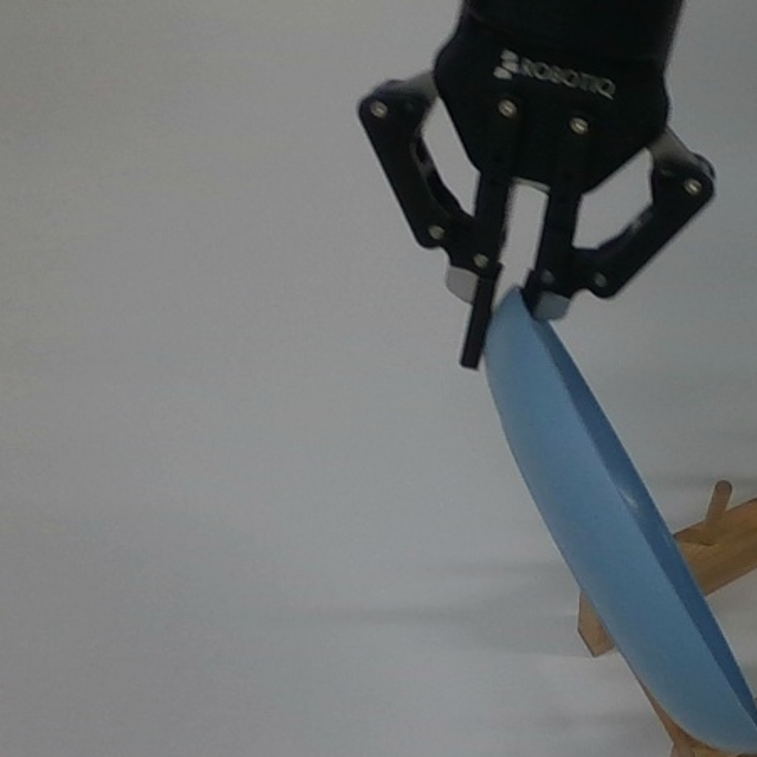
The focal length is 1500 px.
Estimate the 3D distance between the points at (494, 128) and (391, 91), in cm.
4.1
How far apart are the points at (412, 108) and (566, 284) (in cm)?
8.2
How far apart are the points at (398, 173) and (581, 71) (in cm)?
7.3
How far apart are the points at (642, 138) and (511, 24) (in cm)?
6.3
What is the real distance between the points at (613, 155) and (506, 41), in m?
0.053
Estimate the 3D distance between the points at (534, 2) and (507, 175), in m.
0.064
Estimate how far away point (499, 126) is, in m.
0.505
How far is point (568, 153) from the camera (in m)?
0.508
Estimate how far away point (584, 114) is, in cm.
50.1
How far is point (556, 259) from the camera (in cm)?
52.8
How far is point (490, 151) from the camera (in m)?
0.511
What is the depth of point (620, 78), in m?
0.504
